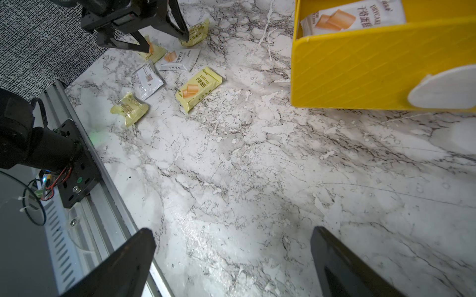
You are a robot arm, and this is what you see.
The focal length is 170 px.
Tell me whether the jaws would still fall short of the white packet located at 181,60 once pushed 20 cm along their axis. Yep.
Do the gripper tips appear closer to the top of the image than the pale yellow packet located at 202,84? Nope.
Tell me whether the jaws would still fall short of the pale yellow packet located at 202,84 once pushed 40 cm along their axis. Nope.
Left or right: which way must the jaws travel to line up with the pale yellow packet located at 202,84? Left.
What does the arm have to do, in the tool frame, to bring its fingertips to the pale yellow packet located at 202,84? Left by 5.6 cm / up by 4.4 cm / forward by 25.5 cm.
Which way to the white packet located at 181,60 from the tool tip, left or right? Left.
